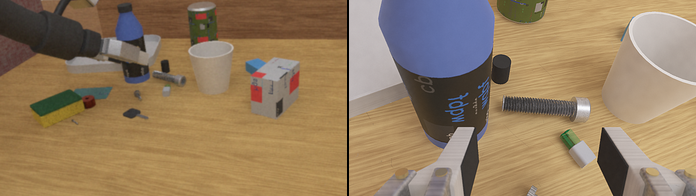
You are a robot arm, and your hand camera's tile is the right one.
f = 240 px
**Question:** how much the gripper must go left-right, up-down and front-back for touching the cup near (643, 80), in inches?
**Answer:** right: 3.5in / up: 0.6in / forward: 2.7in

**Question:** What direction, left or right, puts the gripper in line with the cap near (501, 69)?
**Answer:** left

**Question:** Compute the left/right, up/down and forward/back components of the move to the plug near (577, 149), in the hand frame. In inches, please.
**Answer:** right: 1.5in / down: 1.7in / forward: 2.4in

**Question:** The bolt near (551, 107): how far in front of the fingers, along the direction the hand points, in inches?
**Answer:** 3.4in

